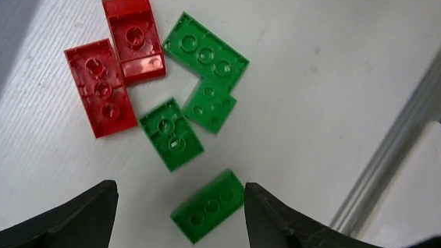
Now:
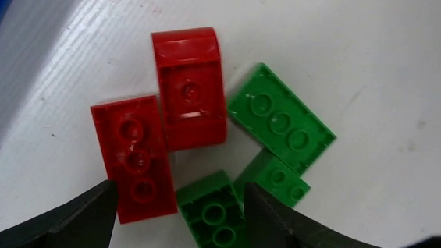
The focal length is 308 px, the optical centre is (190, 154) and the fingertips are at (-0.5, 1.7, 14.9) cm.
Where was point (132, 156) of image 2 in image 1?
[98, 87]
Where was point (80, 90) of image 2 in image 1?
[56, 48]
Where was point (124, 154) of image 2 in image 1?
[92, 86]
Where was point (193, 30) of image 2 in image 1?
out of view
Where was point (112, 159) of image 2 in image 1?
[83, 90]
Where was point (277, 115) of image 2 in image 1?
[202, 50]
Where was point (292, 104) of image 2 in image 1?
[212, 41]
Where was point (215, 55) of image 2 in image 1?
[147, 7]
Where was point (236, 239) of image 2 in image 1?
[186, 145]
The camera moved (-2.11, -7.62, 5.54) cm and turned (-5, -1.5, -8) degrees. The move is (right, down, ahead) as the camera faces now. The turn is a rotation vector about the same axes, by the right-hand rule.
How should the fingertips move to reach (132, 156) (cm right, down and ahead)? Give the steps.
In image 1: (98, 87)
Lens distortion: small
Without the rotation = (98, 87) rotated by (5, 1.5, 8) degrees = (117, 47)
Parallax in y = 47 - 156 = -109 px
Pixels from centre = 47 - 154 = -107 px
Depth = (focal length · move down - pixels from centre · move ahead) / parallax = (308 · (-7.62) - (-107) · 5.54) / (-109) = (-2346.96 - (-592.78)) / (-109) = -1754.18 / (-109) = 16.1 cm
Right of the camera = (x - centre x) · depth / focal length = (132 - 190) · 16.1 / 308 = -3.0 cm
Down from the camera = (y - centre y) · depth / focal length = (156 - 154) · 16.1 / 308 = 0.1 cm
Offset = (right, down, depth) - fingertips = (-3.0, 0.1, 16.1) - (-0.5, 1.7, 14.9) = (-2.5, -1.6, 1.2) cm
Would the fingertips close on that exact spot? no
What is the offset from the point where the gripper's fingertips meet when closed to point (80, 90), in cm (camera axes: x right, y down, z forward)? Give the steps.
In image 1: (56, 48)
Lens distortion: small
Without the rotation = (56, 48) rotated by (5, 1.5, 8) degrees = (79, 0)
Parallax in y = 0 - 90 = -90 px
Pixels from centre = 0 - 154 = -154 px
Depth = (focal length · move down - pixels from centre · move ahead) / parallax = (308 · (-7.62) - (-154) · 5.54) / (-90) = (-2346.96 - (-853.16)) / (-90) = -1493.8 / (-90) = 16.6 cm
Right of the camera = (x - centre x) · depth / focal length = (80 - 190) · 16.6 / 308 = -5.9 cm
Down from the camera = (y - centre y) · depth / focal length = (90 - 154) · 16.6 / 308 = -3.4 cm
Offset = (right, down, depth) - fingertips = (-5.9, -3.4, 16.6) - (-0.5, 1.7, 14.9) = (-5.4, -5.1, 1.7) cm
Would the fingertips close on that exact spot? no
